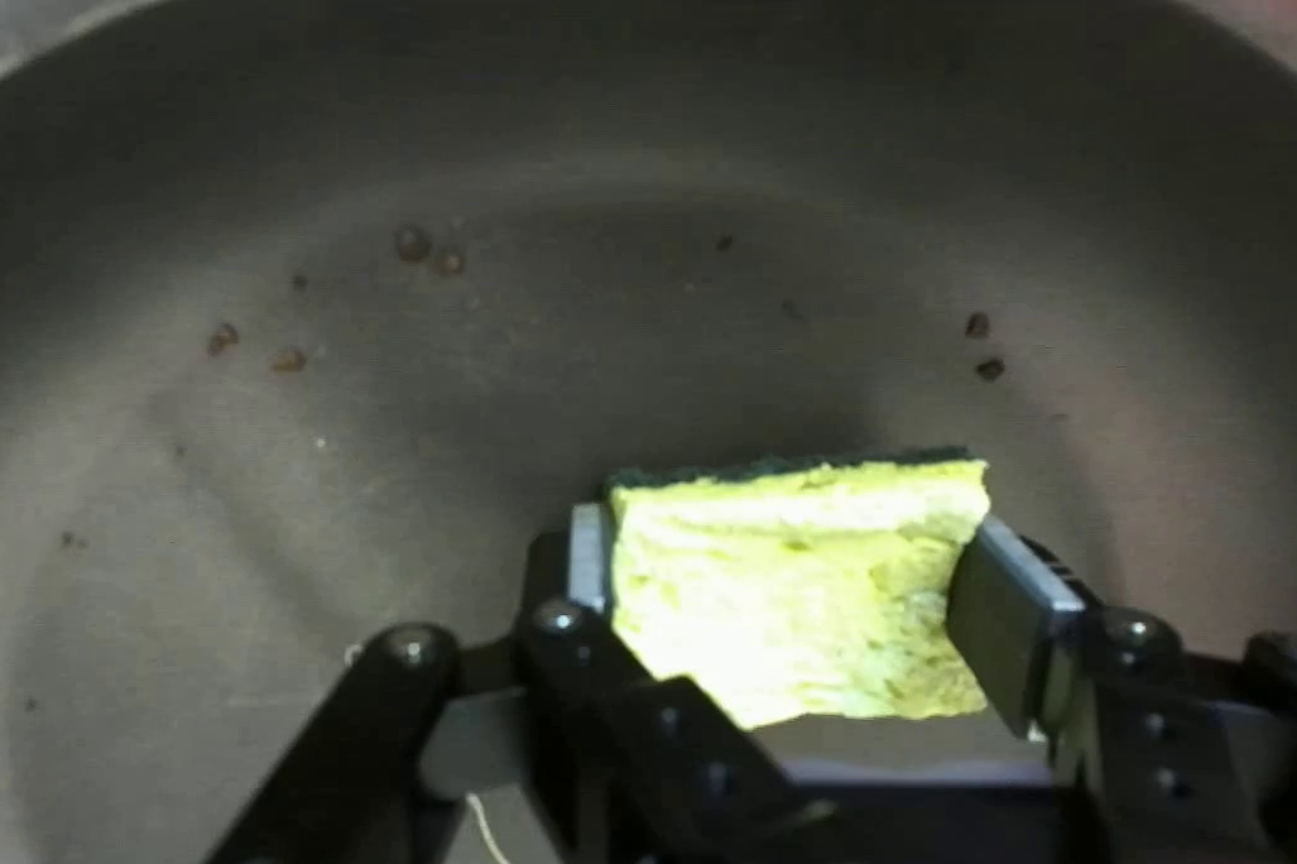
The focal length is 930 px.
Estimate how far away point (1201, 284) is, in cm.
15.8
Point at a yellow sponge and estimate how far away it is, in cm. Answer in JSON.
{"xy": [791, 599], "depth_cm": 15.6}
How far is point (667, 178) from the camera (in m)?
0.150
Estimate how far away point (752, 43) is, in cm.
14.0
